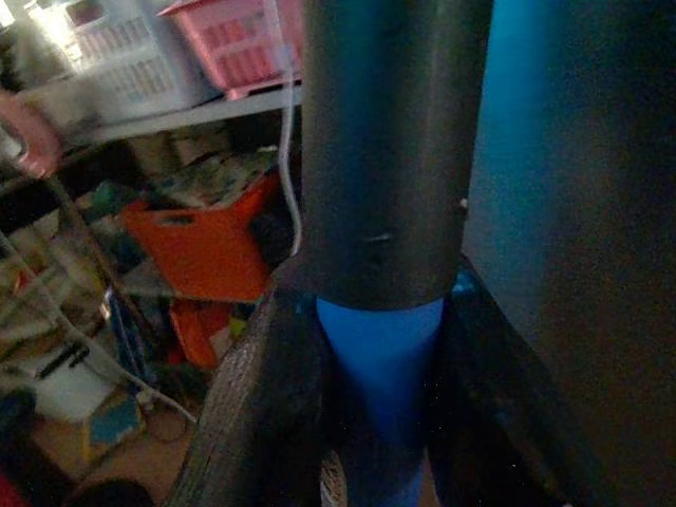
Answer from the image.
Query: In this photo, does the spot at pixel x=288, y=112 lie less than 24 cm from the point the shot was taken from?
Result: nope
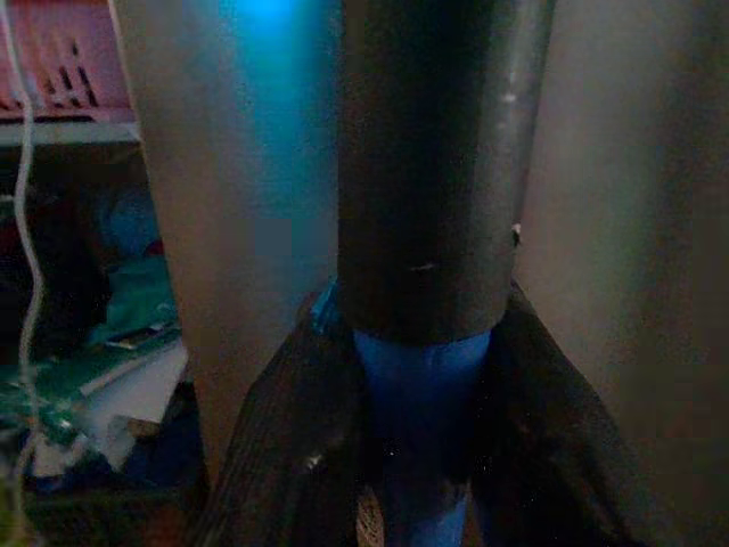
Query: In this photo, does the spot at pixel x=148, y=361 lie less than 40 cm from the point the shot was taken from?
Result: nope
